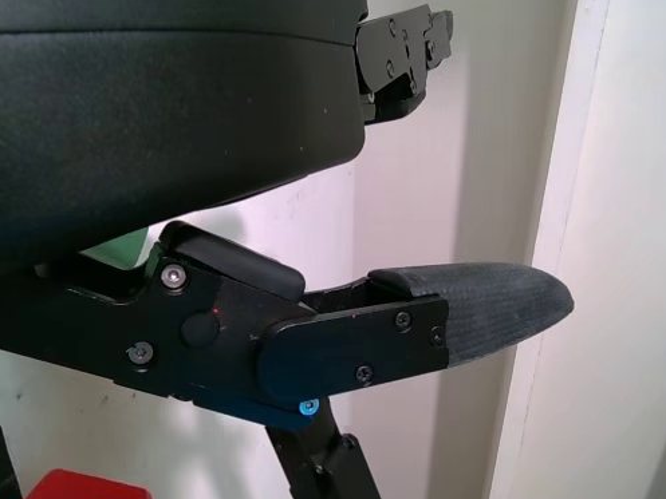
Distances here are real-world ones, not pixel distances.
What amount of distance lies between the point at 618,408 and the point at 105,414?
0.644 metres

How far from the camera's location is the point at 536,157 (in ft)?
1.938

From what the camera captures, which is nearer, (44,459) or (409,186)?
(44,459)

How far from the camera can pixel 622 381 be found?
662 millimetres

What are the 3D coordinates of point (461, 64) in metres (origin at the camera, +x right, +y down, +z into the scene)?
(0.140, -0.201, 0.585)

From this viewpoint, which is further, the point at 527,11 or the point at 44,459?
the point at 527,11

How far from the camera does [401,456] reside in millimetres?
784

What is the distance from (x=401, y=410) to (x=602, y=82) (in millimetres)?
485

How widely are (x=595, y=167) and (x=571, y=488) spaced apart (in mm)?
460

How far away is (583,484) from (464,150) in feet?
1.648

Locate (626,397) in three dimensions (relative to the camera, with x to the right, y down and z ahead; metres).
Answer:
(0.375, 0.190, 0.668)

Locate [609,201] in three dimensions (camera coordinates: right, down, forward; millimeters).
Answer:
(304, -53, 587)

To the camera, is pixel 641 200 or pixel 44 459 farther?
pixel 641 200

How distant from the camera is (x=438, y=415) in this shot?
740 mm

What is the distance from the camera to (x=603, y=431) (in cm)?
69.2

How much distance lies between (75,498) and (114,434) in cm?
9.1

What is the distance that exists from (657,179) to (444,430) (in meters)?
0.422

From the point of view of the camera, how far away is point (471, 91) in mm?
591

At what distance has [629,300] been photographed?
2.044 feet

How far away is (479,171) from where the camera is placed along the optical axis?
0.617 meters

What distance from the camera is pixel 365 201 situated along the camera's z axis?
0.668 m
